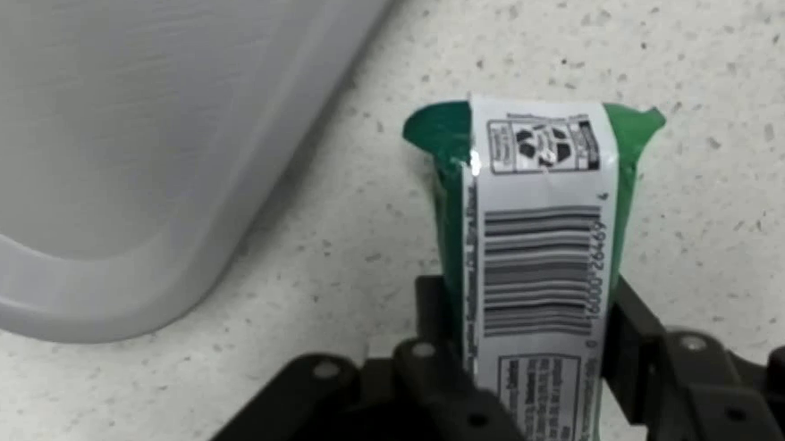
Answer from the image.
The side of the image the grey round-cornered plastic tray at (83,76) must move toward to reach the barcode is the right.
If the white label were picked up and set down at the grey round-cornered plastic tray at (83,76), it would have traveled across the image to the left.
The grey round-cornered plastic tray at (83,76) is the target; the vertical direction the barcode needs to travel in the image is up.
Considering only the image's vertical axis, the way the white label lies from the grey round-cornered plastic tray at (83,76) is down.
